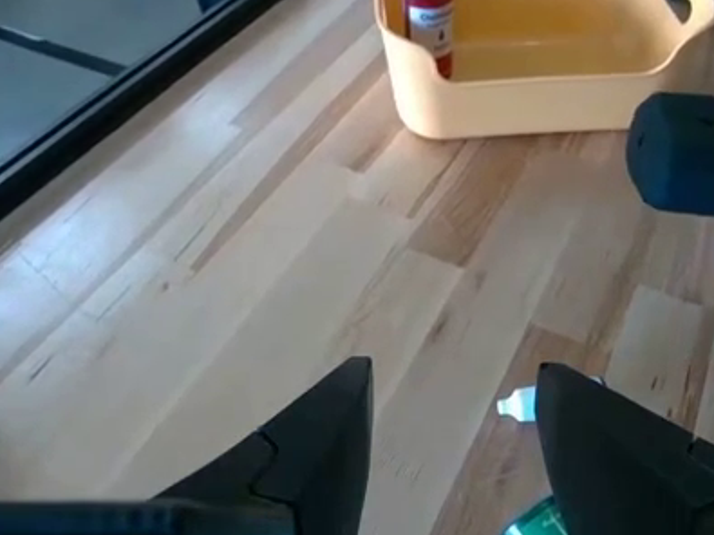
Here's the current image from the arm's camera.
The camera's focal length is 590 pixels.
By my estimate, the point at column 0, row 391 is 30.1 centimetres from the camera.
By my estimate, the point at column 212, row 163 is 40.1 centimetres from the camera.
By my estimate, the point at column 628, row 60 is 43.1 centimetres from the camera.
By my estimate, the point at column 174, row 2 is 241.0 centimetres from the camera.
By my estimate, the point at column 682, row 347 is 27.6 centimetres from the camera.
By my estimate, the point at column 713, row 311 is 28.7 centimetres from the camera.
The point at column 349, row 380 lies at roughly 9.5 centimetres from the camera.
